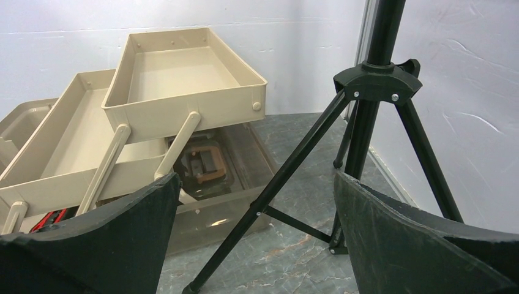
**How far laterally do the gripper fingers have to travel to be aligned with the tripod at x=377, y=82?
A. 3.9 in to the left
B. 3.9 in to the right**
B. 3.9 in to the right

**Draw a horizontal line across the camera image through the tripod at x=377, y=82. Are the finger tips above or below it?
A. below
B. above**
A. below

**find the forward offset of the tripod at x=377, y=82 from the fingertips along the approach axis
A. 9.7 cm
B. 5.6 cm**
A. 9.7 cm

